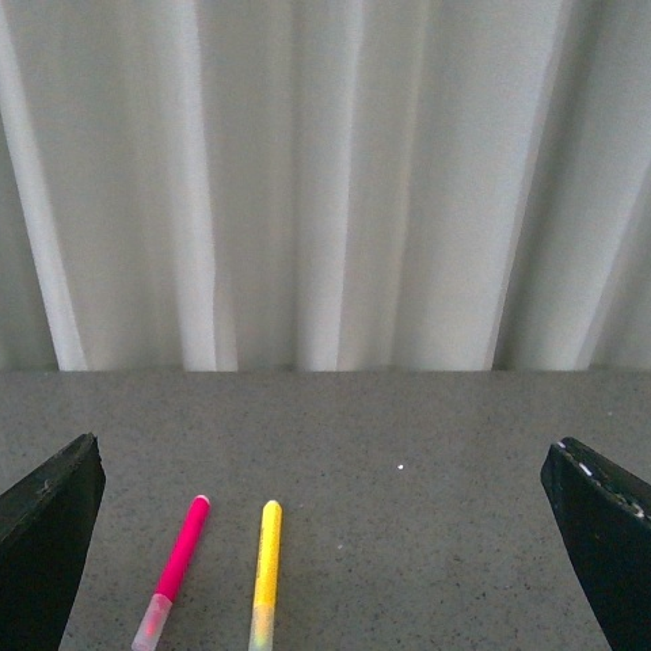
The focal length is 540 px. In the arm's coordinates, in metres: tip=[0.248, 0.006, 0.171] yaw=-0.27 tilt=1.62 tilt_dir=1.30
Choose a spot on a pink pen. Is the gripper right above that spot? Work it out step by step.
Pink pen: at (148, 629)
Spot straight below the gripper: below the image
Error right in the image ≈ -0.098 m
Error up in the image ≈ 0.148 m
Image right, in the arm's axes = (cos(yaw), sin(yaw)) = (cos(-0.27), sin(-0.27)) = (0.964, -0.267)
Image up, in the arm's axes = (-sin(yaw), cos(yaw)) = (0.267, 0.964)
Move = error right · image right + error up · image up = -0.098 · (0.964, -0.267) + 0.148 · (0.267, 0.964) = (-0.055, 0.169) m
Goal = tip + move = (0.248, 0.006) + (-0.055, 0.169) = (0.193, 0.175) m
Length of the move = √((-0.055)² + 0.169²) = 0.178 m
Lined up (within 0.02 m)? 0.178 ≥ 0.02, so no
